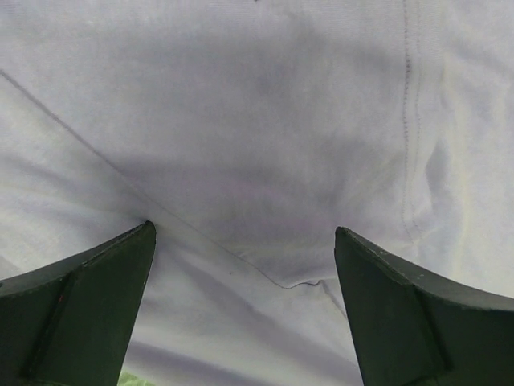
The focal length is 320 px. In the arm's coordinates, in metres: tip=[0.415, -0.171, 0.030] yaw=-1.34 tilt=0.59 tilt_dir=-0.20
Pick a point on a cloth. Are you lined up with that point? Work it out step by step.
Cloth: at (252, 126)
Going straight down, the gripper lands at: (236, 218)
Offset right in the image ~ 0.008 m
Offset up in the image ~ 0.046 m
Image right, in the arm's axes = (cos(yaw), sin(yaw)) = (cos(-1.34), sin(-1.34)) = (0.229, -0.973)
Image up, in the arm's axes = (-sin(yaw), cos(yaw)) = (0.973, 0.229)
Move = offset right * image right + offset up * image up = 0.008 * (0.229, -0.973) + 0.046 * (0.973, 0.229) = (0.047, 0.003) m
New position = tip + move = (0.415, -0.171) + (0.047, 0.003) = (0.462, -0.168) m
Distance to move = sqrt(0.047**2 + 0.003**2) = 0.047 m
Lined up (within 0.02 m)? 0.047 >= 0.02, so no
